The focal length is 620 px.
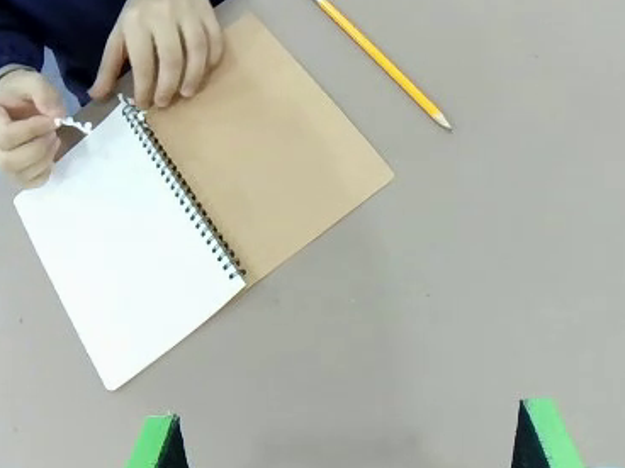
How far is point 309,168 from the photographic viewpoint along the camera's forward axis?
1.544ft

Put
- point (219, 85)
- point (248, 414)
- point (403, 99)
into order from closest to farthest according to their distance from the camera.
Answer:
point (248, 414)
point (403, 99)
point (219, 85)

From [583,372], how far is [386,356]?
138mm

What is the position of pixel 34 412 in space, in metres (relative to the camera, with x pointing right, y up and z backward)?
(-0.235, -0.154, -0.472)

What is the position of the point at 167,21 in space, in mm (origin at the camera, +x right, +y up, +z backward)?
(-118, 174, -472)

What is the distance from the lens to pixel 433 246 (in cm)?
43.3

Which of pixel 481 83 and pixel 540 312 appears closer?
pixel 540 312

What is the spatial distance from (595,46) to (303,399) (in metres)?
0.355

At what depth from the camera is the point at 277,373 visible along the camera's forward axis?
0.435m

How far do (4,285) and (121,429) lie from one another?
180 mm

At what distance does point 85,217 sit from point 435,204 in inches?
11.45

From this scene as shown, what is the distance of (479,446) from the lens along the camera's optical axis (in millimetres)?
390

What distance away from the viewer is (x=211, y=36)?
0.489 m

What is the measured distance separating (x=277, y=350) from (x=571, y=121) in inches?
10.95

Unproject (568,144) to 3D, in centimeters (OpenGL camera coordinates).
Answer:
(19.0, 6.5, -42.8)

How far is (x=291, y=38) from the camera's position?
507mm

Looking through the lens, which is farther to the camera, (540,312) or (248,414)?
(248,414)

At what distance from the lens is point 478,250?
42.6 cm

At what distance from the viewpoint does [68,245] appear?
50.1cm

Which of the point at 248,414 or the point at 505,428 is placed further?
the point at 248,414

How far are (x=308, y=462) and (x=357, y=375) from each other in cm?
7.1

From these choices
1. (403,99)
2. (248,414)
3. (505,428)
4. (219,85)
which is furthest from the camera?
(219,85)

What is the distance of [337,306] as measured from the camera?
1.439ft
